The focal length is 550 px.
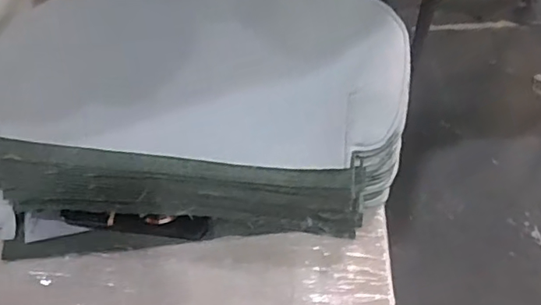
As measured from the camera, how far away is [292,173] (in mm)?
548

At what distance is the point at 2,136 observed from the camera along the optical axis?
1.895 ft

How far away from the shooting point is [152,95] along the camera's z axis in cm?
62.1

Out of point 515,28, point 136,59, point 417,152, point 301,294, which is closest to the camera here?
point 301,294

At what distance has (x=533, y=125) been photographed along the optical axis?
1508mm

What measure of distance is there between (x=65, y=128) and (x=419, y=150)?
43.56 inches

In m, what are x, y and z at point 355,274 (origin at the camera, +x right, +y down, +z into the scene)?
(0.089, 0.128, 0.573)

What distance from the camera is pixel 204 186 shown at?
557 mm

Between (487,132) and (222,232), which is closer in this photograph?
(222,232)

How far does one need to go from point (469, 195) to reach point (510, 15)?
2.071 feet

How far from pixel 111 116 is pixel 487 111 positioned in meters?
1.205

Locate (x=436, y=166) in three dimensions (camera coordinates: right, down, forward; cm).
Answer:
(44.6, 3.8, 148.9)

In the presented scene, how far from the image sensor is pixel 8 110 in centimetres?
59.4

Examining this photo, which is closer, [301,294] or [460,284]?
[301,294]

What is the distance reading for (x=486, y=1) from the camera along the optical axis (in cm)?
170.4

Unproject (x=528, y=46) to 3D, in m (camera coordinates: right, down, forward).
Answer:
(0.771, -0.316, 1.680)

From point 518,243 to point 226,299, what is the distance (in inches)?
40.90

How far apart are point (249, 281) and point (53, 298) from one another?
0.670 ft

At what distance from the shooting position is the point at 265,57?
2.043 ft

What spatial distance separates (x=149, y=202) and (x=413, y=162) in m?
1.048

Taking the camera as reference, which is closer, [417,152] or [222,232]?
[222,232]

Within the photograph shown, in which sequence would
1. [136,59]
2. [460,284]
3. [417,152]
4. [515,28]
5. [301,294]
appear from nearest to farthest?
1. [301,294]
2. [136,59]
3. [460,284]
4. [417,152]
5. [515,28]

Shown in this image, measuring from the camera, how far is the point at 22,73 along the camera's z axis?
620 millimetres
